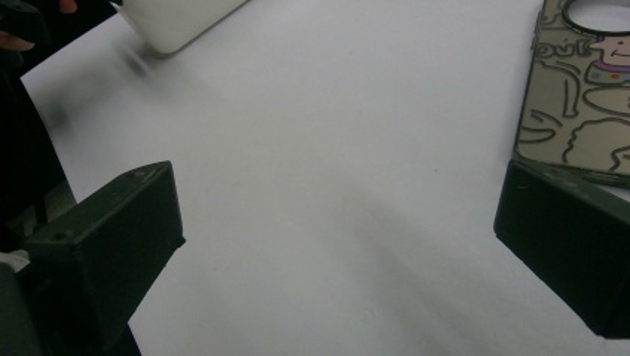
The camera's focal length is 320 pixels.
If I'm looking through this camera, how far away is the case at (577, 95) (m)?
Maybe 0.176 m.

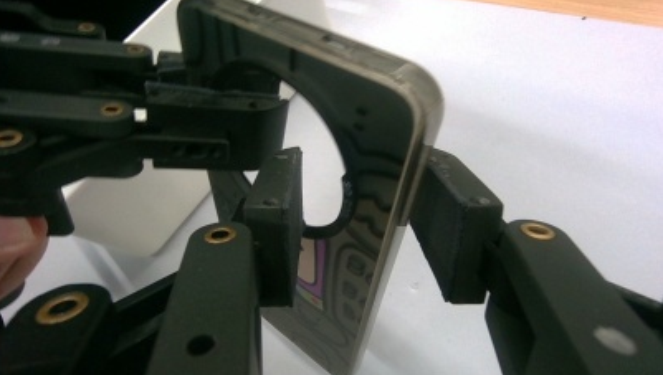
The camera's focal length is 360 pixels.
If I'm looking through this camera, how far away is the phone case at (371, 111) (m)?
Maybe 0.081 m.

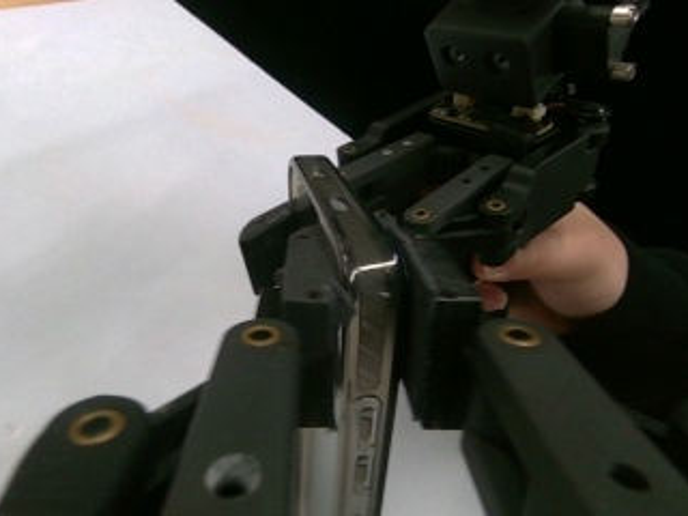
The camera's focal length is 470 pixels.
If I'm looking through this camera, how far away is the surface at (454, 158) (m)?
Maybe 0.185 m.

